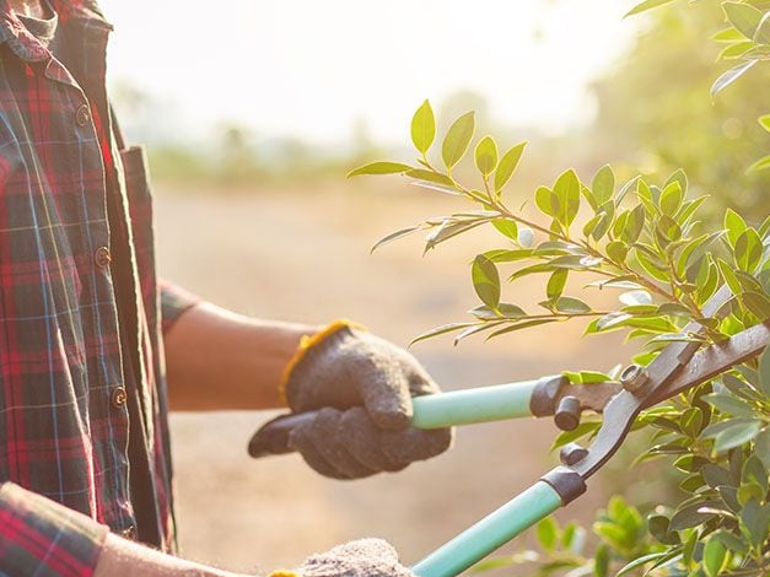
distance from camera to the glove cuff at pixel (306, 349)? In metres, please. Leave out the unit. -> 1.461
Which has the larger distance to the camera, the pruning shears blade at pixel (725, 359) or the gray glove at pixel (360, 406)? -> gray glove
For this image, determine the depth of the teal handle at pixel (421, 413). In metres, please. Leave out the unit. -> 1.349
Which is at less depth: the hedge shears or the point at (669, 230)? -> point at (669, 230)
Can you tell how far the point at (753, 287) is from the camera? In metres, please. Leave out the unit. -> 1.017
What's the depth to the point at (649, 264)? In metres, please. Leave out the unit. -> 1.062
